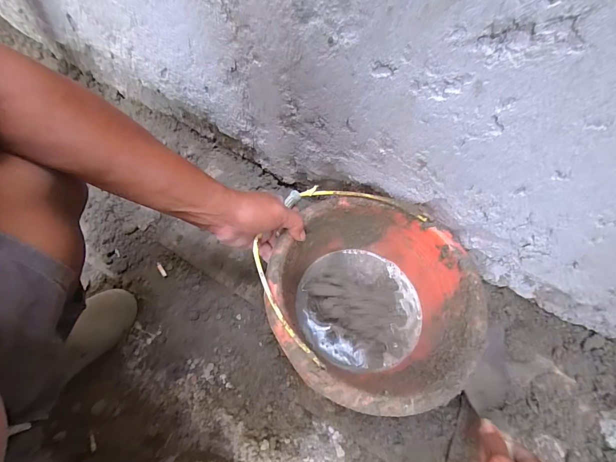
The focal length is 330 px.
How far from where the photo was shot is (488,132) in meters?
0.368

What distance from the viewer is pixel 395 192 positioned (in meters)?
0.537

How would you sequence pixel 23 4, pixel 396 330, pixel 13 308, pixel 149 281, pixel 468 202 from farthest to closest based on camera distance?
1. pixel 23 4
2. pixel 149 281
3. pixel 396 330
4. pixel 468 202
5. pixel 13 308

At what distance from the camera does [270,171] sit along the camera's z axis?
726mm

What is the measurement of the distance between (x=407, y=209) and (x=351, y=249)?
0.506 feet

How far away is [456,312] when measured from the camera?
470mm

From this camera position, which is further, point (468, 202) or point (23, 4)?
point (23, 4)

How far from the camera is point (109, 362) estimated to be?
606 millimetres

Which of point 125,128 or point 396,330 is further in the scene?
point 396,330

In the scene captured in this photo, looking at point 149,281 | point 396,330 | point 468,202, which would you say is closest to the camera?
point 468,202

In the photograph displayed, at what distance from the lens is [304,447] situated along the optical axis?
0.535 metres

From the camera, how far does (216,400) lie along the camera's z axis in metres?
0.575

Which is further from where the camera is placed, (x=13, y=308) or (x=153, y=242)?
(x=153, y=242)

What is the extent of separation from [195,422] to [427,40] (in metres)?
0.659

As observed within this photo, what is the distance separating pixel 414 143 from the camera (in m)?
0.439

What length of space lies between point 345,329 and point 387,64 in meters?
0.384

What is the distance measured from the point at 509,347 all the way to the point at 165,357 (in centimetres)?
60.6

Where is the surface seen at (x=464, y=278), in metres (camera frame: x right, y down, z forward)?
(0.221, 0.067, 0.459)

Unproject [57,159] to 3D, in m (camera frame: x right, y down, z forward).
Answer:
(-0.236, -0.067, 0.306)

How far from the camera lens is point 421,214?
0.468 meters

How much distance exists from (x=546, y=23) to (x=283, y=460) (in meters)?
0.647

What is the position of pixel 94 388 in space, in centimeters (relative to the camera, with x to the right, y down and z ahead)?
(-38.3, 28.3, 58.5)

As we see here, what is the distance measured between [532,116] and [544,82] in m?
0.037
